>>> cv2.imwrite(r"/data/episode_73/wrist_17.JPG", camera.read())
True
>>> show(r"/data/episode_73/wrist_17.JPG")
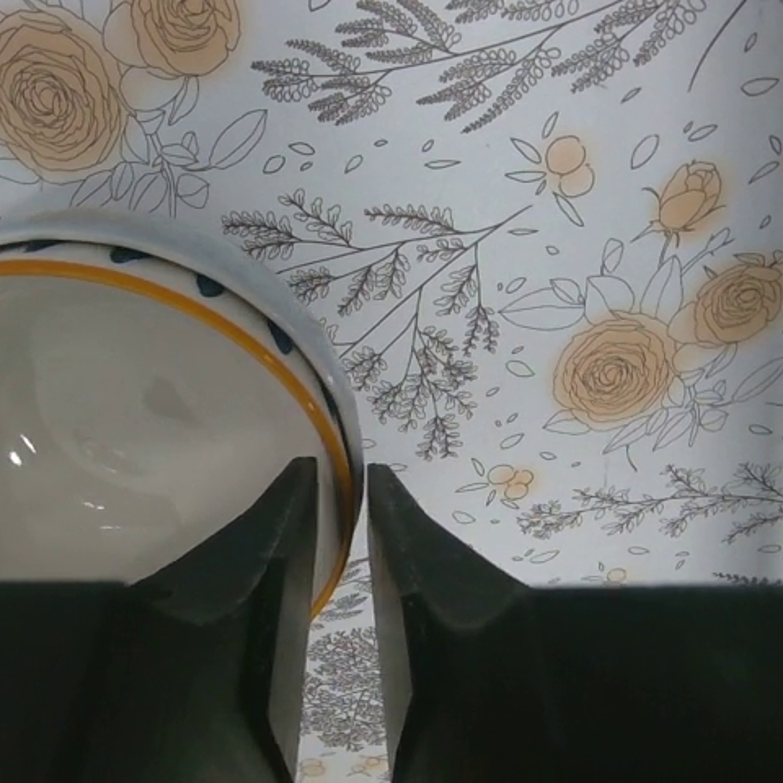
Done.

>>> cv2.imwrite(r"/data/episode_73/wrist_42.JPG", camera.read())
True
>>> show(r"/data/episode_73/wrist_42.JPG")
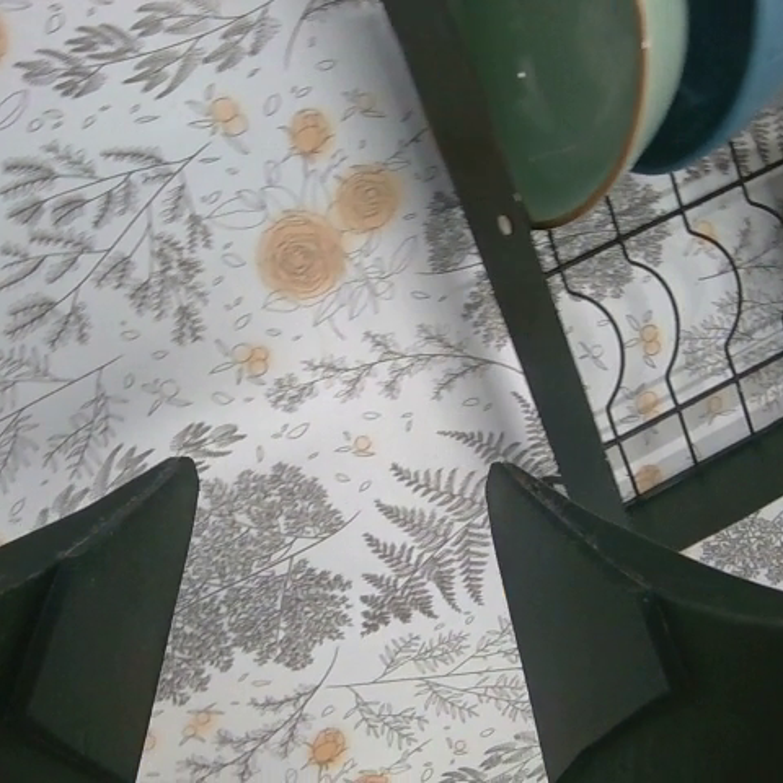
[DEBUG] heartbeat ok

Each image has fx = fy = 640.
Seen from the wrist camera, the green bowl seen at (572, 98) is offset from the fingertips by 3 inches right.
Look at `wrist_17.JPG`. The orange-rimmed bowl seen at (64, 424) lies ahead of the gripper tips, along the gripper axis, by 1 inch.
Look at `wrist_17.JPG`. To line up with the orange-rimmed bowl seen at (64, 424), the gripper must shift left.
